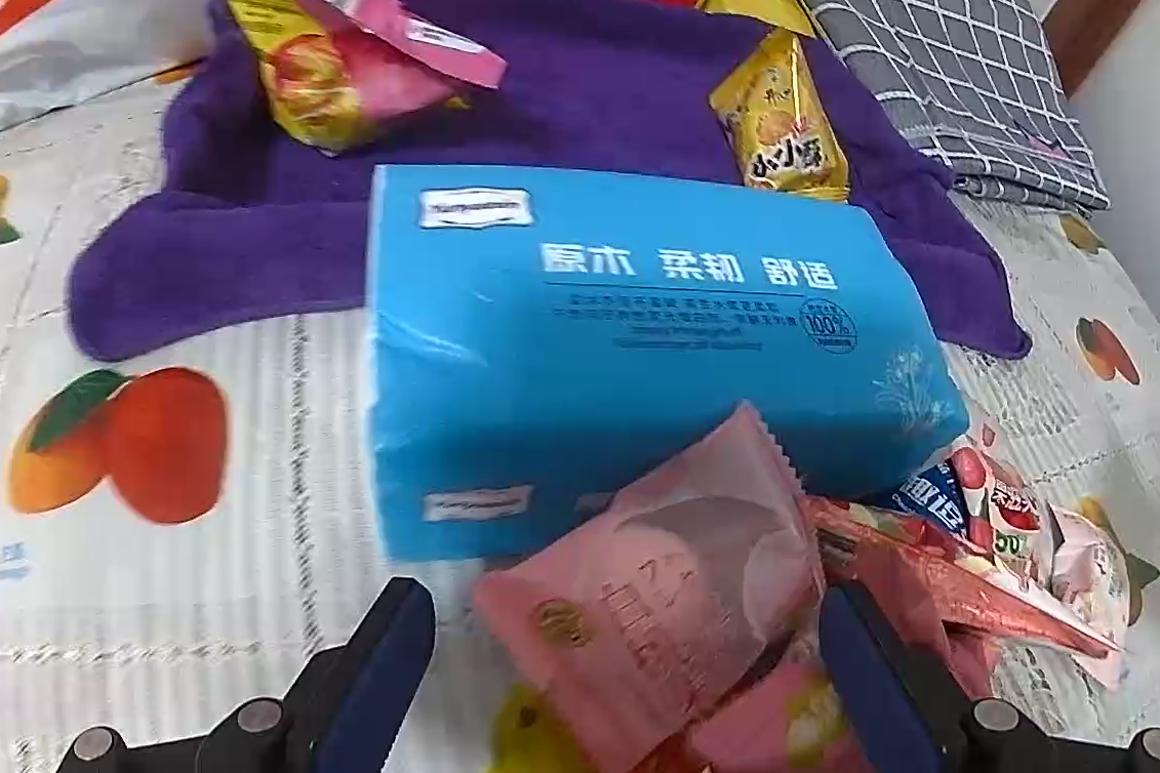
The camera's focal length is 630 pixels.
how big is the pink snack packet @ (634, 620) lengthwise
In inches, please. Approximately 2.4 inches.
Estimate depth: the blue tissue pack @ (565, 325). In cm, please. Approximately 12.9 centimetres.
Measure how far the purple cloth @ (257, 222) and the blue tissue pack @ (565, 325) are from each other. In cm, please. Approximately 10.3 centimetres.
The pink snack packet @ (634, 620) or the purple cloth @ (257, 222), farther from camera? The purple cloth.
